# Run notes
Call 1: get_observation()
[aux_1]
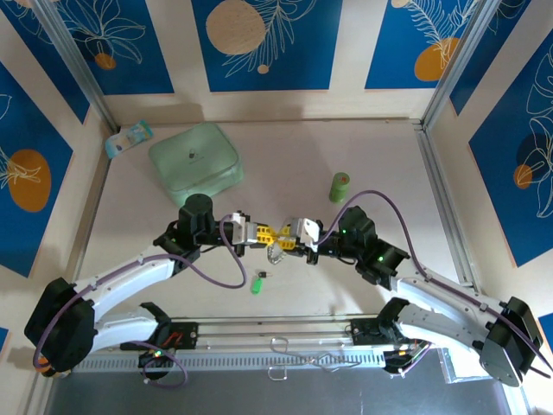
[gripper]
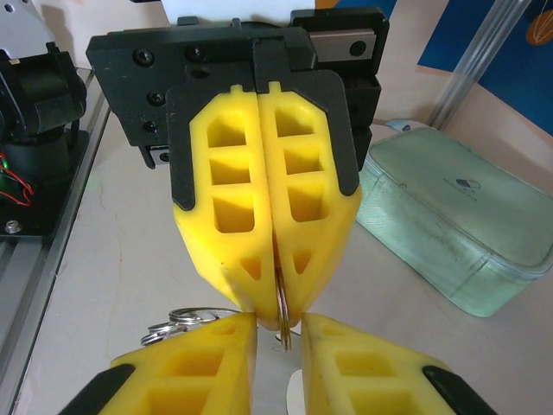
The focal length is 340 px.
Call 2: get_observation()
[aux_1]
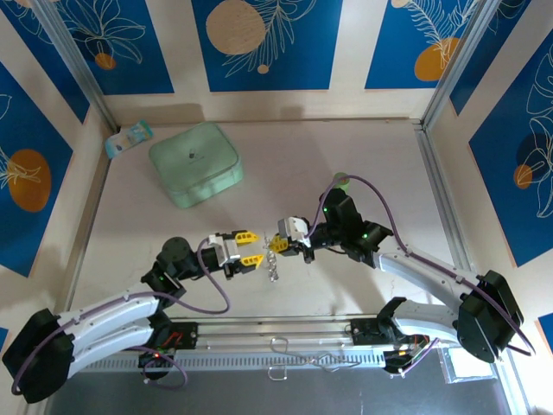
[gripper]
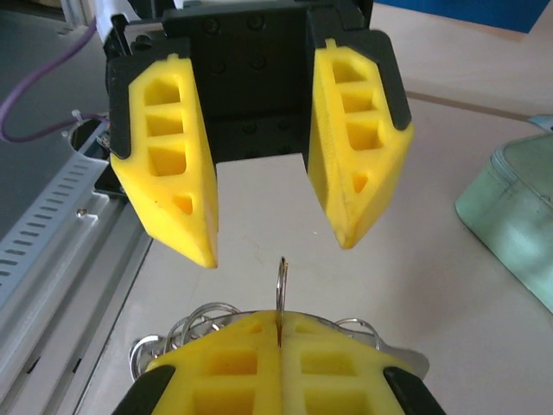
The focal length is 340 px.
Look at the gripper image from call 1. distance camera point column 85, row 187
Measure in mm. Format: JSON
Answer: {"value_mm": 408}
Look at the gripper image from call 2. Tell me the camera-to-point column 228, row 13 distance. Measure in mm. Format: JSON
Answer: {"value_mm": 119}
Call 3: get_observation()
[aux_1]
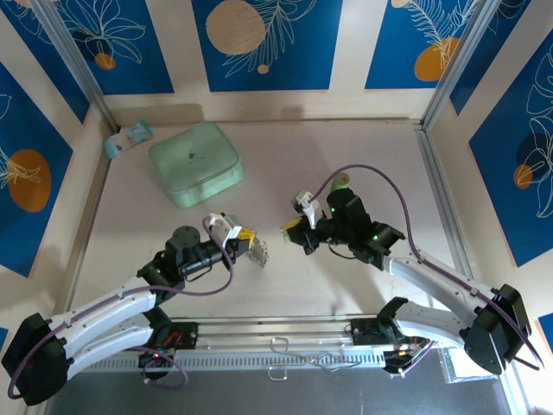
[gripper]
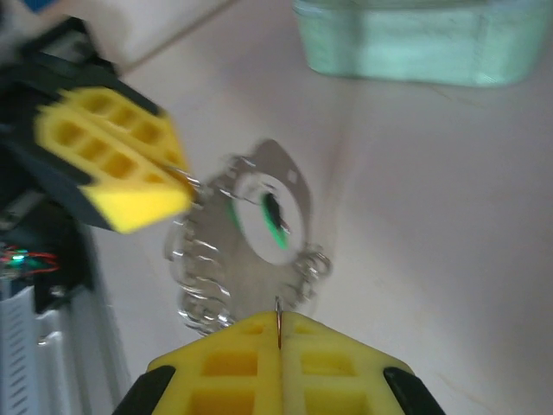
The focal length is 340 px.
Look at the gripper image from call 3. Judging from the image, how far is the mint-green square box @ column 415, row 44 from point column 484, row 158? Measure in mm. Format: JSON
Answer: {"value_mm": 131}
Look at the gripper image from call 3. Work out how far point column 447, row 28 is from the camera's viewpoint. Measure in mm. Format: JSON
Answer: {"value_mm": 309}
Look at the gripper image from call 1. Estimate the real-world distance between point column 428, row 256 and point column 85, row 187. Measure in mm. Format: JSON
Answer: {"value_mm": 427}
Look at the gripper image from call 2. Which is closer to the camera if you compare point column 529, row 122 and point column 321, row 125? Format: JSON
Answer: {"value": "point column 321, row 125"}
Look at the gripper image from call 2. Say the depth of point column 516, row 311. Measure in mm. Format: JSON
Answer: {"value_mm": 343}
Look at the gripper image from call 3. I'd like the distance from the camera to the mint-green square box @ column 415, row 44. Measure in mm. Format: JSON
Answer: {"value_mm": 334}
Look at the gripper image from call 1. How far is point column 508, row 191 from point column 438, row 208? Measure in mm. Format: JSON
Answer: {"value_mm": 158}
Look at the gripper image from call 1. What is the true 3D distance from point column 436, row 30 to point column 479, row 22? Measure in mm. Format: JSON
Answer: {"value_mm": 92}
